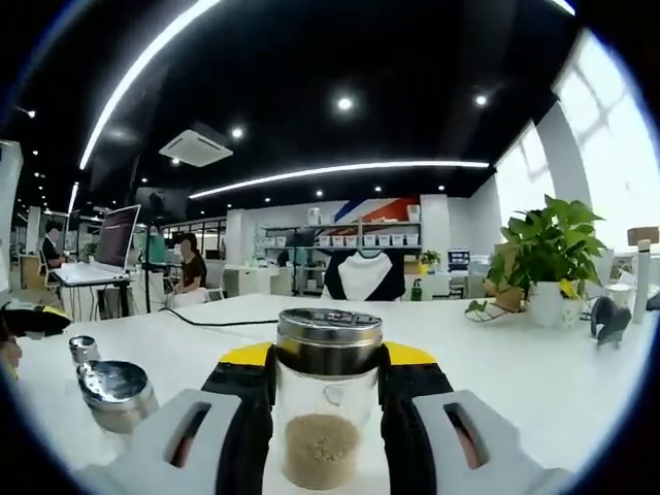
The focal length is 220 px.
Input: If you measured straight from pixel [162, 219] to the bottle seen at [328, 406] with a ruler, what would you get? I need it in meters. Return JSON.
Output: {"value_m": 2.14}
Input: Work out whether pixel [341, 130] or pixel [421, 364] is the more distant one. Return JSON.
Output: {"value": "pixel [341, 130]"}
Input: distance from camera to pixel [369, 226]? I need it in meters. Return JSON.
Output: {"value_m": 5.06}
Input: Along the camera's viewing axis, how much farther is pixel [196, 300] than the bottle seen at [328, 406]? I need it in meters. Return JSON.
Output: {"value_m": 1.75}
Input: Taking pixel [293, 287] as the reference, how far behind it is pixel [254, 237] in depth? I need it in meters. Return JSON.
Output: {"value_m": 1.39}
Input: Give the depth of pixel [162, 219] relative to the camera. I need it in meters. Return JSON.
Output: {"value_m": 1.56}
